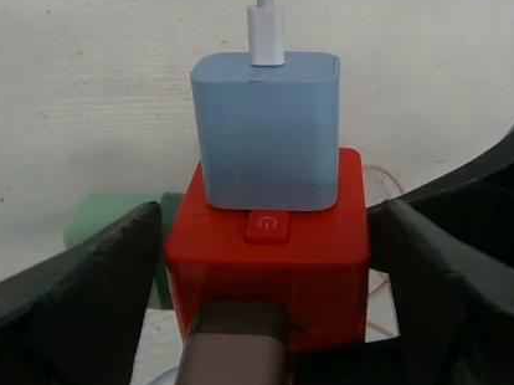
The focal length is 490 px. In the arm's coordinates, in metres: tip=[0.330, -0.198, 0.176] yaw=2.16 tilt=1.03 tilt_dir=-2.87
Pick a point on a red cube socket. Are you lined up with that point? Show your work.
Red cube socket: pixel (304, 261)
Going straight down, the gripper lands at: (273, 208)
Offset right in the image ≈ 0.002 m
Offset up in the image ≈ -0.013 m
Image right, in the arm's axes = (cos(yaw), sin(yaw)) = (cos(2.16), sin(2.16)) = (-0.556, 0.831)
Image up, in the arm's axes = (-sin(yaw), cos(yaw)) = (-0.831, -0.556)
Move = offset right · image right + offset up · image up = 0.002 · (-0.556, 0.831) + (-0.013) · (-0.831, -0.556) = (0.010, 0.009) m
Target = tip + move = (0.330, -0.198) + (0.010, 0.009) = (0.340, -0.189) m
Length of the move = √(0.010² + 0.009²) = 0.013 m
Lined up (within 0.02 m)? 0.013 < 0.02, so yes
